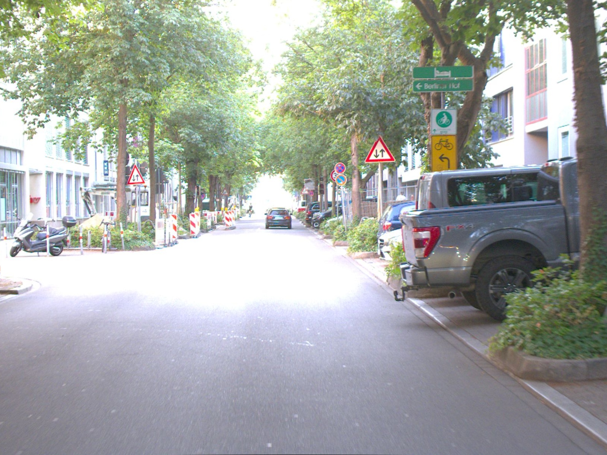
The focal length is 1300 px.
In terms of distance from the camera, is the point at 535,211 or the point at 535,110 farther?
the point at 535,110

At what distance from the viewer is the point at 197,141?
238ft

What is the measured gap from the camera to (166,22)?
43990 mm

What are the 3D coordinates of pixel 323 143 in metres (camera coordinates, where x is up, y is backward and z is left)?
(4.42, -68.58, -1.08)

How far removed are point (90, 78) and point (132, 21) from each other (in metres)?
3.80

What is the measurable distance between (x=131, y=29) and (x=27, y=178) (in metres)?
18.6

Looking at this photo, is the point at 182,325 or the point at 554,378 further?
the point at 182,325

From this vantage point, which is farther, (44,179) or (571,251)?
(44,179)

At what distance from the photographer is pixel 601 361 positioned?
11.0 metres

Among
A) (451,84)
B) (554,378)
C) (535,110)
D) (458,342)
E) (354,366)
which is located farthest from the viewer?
(535,110)

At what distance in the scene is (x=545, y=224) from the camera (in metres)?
16.0

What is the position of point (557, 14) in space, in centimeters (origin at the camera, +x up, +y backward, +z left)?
(343, -2106, -410)

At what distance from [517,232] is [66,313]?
21.6ft

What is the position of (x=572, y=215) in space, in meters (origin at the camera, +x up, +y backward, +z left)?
(0.14, -16.01, -3.30)

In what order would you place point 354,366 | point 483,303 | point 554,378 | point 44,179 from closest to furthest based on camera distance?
1. point 554,378
2. point 354,366
3. point 483,303
4. point 44,179

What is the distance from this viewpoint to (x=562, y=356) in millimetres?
11123

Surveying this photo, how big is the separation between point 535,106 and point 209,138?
1109 inches

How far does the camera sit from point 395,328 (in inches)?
632

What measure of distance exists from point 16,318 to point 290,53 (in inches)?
1232

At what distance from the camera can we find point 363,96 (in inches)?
1334

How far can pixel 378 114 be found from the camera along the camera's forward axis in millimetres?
37439

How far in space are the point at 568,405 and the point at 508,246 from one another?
6480mm

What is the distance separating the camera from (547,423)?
9329 millimetres
